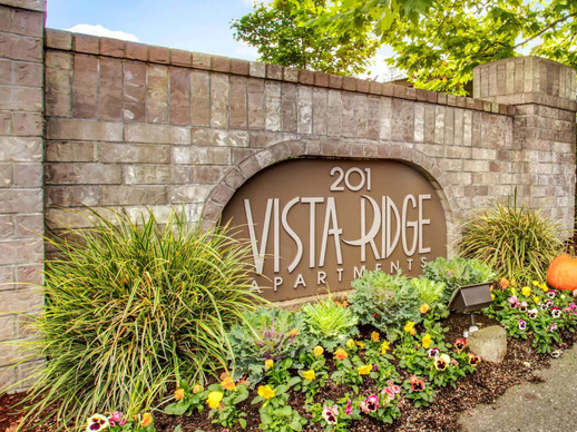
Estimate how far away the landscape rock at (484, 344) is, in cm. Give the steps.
Edge pixels: (466, 344), (507, 344)
Actual size: about 27.1 cm
Size in pixels = 507 - 466 = 41 px
Focal length: about 450 px
Depth = focal length * actual size / size in pixels = 450 * 27.1 / 41 = 297.4 cm
